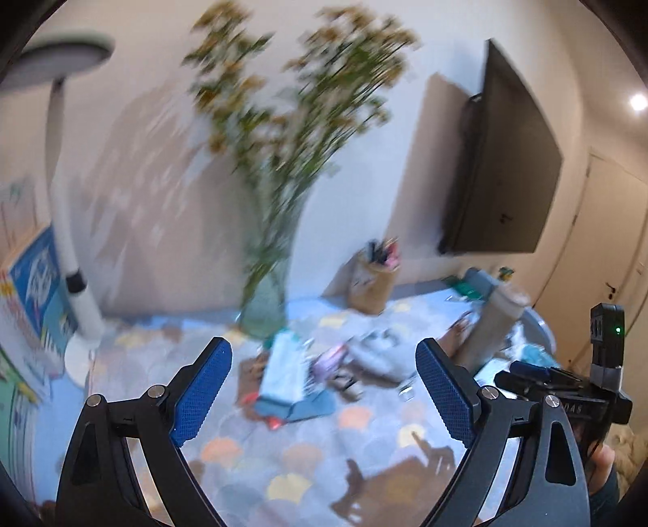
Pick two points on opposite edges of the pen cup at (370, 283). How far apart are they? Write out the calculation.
True size ≈ 8.9 cm
Edges: (351, 278), (392, 290)
Size in pixels = √((392 - 351)² + (290 - 278)²) = 43 px
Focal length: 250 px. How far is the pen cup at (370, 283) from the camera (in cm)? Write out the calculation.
Depth = focal length · true size / size in pixels = 250 · 8.9 / 43 = 51.7 cm
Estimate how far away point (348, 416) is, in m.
0.31
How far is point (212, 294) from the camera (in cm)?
42.5
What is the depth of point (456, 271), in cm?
79.9
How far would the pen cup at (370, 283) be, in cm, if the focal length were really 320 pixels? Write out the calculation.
Depth = focal length · true size / size in pixels = 320 · 8.9 / 43 = 66.2 cm
